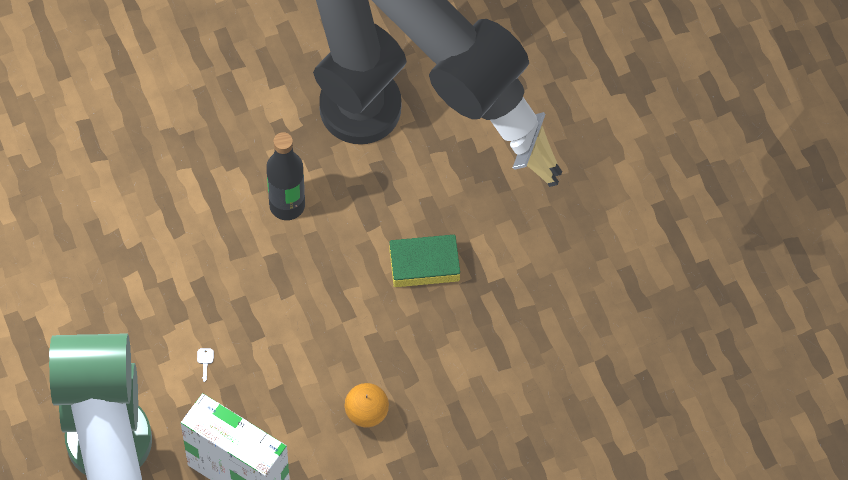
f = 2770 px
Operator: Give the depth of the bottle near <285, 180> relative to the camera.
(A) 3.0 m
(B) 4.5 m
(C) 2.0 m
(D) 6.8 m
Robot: B
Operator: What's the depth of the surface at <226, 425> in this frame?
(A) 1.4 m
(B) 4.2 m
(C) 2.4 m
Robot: B
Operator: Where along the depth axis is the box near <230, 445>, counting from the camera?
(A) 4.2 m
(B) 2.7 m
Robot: A
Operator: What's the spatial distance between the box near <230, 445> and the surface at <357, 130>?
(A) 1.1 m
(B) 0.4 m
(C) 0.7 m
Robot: C
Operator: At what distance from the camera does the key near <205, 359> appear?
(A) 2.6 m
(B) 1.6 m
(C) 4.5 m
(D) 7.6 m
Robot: C
